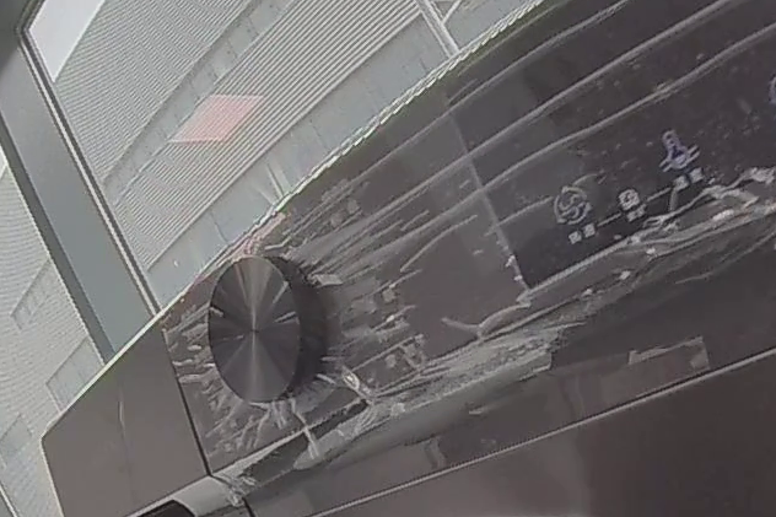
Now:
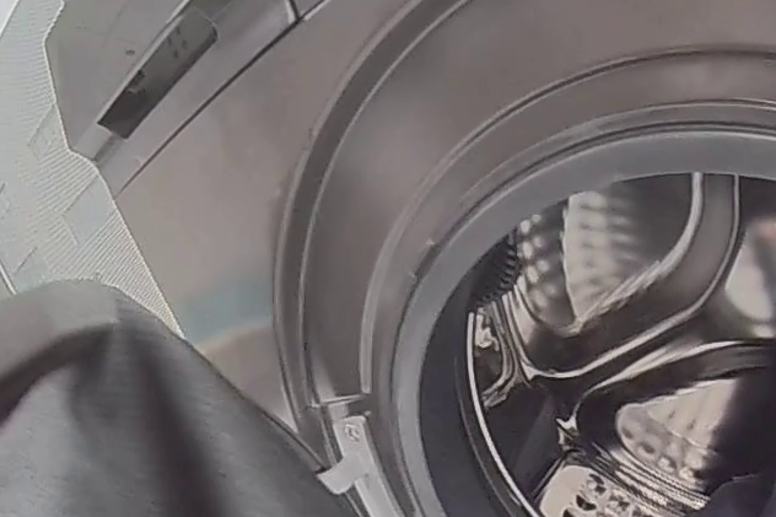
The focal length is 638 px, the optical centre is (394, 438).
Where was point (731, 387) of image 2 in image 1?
out of view
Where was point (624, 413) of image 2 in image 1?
out of view
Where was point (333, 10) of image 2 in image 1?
out of view
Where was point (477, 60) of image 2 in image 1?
out of view
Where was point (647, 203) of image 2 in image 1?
hidden
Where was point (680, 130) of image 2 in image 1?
out of view
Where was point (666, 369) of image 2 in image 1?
out of view
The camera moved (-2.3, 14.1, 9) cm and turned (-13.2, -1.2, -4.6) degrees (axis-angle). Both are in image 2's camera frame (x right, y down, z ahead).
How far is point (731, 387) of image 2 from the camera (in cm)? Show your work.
In image 1: out of view, so can't triangulate
Depth by eye ≈ 51.7 cm
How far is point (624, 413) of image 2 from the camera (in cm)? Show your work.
In image 1: out of view, so can't triangulate
Depth by eye ≈ 59.6 cm
